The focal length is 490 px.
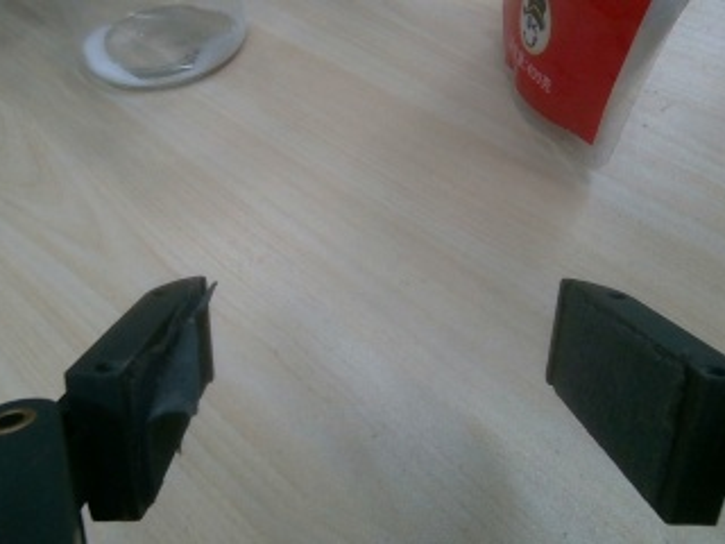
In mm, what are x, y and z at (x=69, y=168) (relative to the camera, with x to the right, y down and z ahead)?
(-117, -41, 189)

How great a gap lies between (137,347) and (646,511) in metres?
0.124

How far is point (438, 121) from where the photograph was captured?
20.2cm

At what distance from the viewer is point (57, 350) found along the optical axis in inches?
5.74

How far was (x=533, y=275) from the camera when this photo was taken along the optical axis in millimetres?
161

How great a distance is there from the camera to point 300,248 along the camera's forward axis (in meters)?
0.167

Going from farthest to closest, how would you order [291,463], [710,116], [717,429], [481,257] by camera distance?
1. [710,116]
2. [481,257]
3. [291,463]
4. [717,429]

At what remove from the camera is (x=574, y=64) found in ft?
0.542

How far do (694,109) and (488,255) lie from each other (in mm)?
116

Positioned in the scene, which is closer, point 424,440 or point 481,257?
point 424,440

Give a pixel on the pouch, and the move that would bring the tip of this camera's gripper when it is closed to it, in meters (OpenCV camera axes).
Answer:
(581,57), offset (0.068, -0.075, 0.049)

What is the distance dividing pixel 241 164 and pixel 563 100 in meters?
0.120

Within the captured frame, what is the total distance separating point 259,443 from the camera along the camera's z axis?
0.131m

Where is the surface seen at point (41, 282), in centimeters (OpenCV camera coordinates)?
(-10.8, 0.3, 15.9)

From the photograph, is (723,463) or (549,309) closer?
(723,463)

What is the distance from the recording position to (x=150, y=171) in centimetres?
18.8

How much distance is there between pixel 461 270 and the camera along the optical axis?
0.162 m

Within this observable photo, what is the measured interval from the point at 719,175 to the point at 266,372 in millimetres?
175
